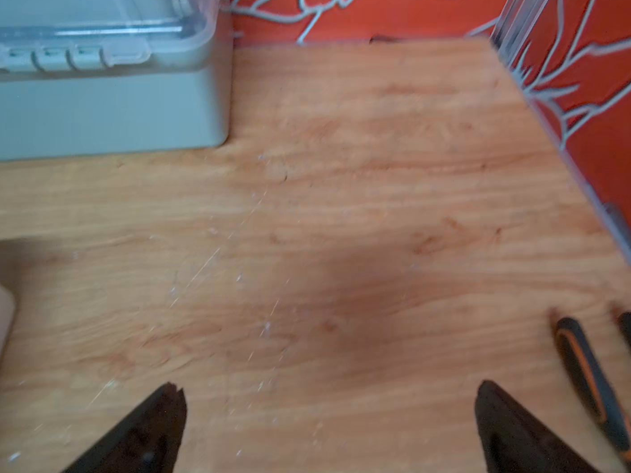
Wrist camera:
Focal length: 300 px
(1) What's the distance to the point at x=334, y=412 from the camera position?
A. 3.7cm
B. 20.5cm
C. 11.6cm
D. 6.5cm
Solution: B.
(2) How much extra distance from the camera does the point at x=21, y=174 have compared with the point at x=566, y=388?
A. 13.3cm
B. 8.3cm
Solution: B.
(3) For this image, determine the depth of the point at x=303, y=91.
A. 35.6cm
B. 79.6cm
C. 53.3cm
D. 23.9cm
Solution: A.
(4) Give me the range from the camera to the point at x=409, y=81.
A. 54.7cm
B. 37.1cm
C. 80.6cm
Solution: B.
